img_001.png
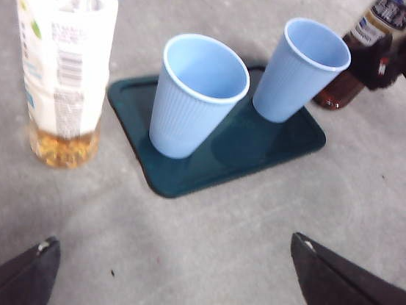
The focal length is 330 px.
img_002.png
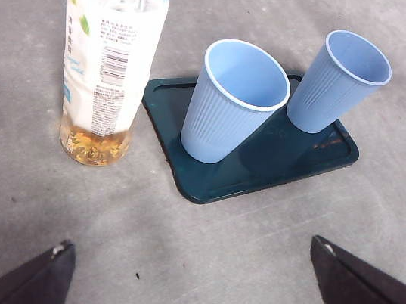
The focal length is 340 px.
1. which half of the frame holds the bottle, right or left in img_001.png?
Left.
